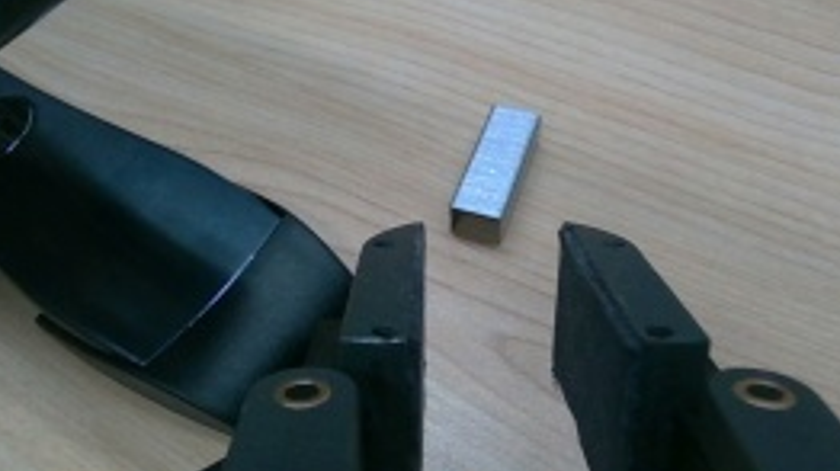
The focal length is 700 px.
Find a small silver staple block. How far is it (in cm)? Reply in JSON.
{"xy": [485, 197], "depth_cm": 16.2}
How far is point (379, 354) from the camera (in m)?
0.07
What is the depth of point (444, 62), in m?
0.20
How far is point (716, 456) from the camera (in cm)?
6.6
